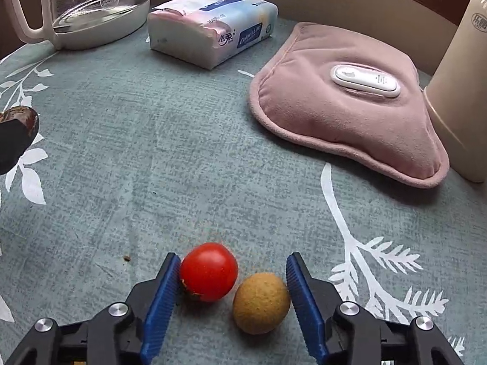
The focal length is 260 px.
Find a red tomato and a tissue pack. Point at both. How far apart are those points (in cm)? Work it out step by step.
Red tomato: pixel (209, 269), depth ≈ 11.0 cm
Tissue pack: pixel (202, 29), depth ≈ 20.2 cm
Offset across the image ≈ 18.2 cm
Depth offset = 20.2 - 11.0 = 9.2 cm
Distance = sqrt(offset across the image^2 + depth offset^2) = sqrt(18.2^2 + 9.2^2) = 20.4 cm
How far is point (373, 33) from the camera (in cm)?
33.8
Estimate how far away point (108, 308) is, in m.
0.074
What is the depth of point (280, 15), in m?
0.367
